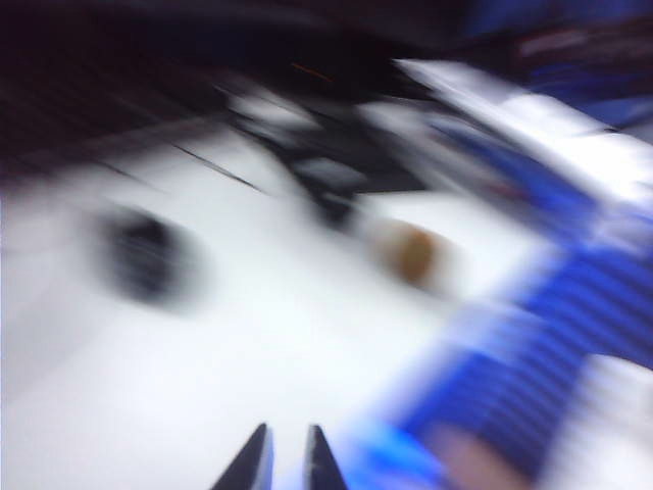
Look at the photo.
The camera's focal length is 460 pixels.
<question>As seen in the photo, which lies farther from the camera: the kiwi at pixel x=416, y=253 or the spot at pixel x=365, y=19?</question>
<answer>spot at pixel x=365, y=19</answer>
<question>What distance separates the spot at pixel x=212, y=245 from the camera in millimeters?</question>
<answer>441</answer>
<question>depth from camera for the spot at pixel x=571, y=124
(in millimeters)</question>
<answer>764</answer>
